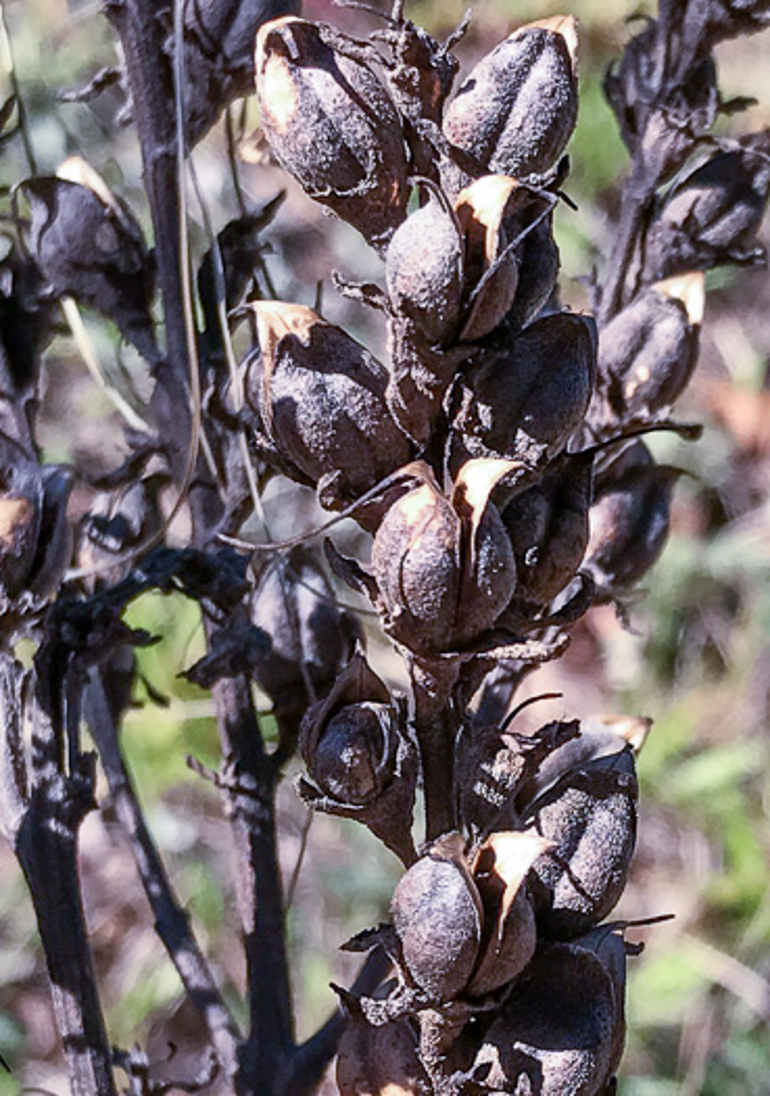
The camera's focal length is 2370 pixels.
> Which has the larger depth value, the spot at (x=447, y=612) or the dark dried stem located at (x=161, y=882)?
The dark dried stem located at (x=161, y=882) is the farther one.
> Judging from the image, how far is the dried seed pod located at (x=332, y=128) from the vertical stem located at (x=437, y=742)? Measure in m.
That's roughly 0.032 m.
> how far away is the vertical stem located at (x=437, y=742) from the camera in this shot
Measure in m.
It's about 0.124 m away.
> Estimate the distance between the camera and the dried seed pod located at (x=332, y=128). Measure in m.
Roughly 0.118 m from the viewpoint.
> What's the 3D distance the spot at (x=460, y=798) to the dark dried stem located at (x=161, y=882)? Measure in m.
Around 0.046 m.
